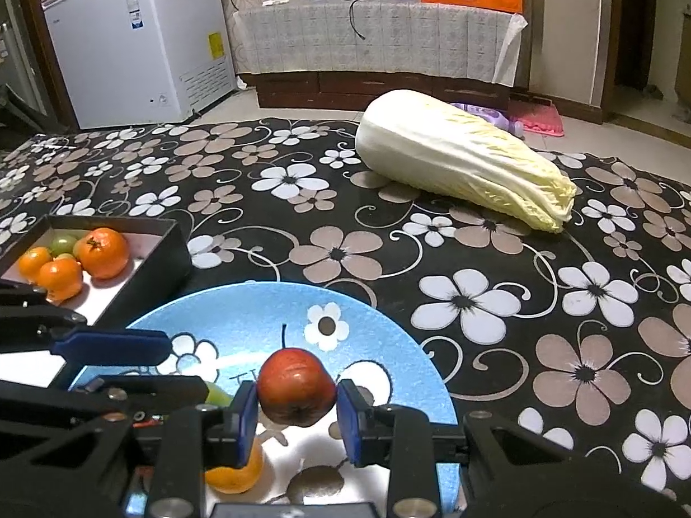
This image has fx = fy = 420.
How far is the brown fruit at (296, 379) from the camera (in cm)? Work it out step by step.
True size ≈ 2.7 cm
Edge pixels: (296, 348), (296, 425)
Size in pixels = 425 − 348 = 77 px
Depth = focal length × true size ÷ size in pixels = 420 × 2.7 ÷ 77 = 14.7 cm
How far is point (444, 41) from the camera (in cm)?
131.0
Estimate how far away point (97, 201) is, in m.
0.441
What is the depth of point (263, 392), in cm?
14.1
